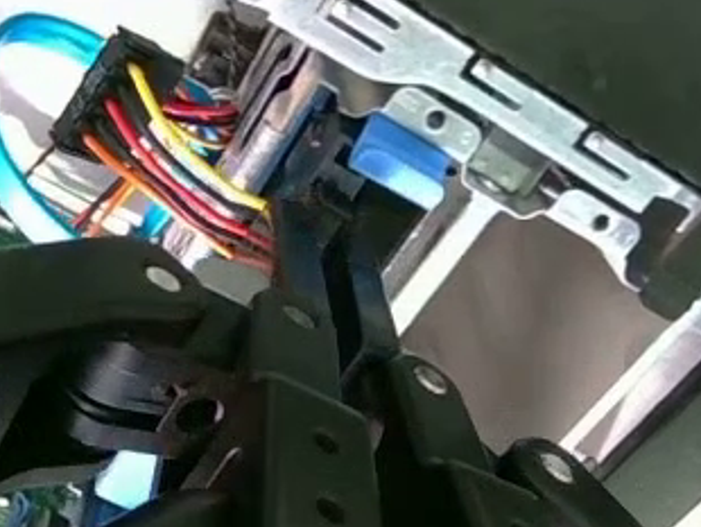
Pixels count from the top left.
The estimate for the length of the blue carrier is 0.016 metres.
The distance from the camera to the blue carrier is 0.151 metres.
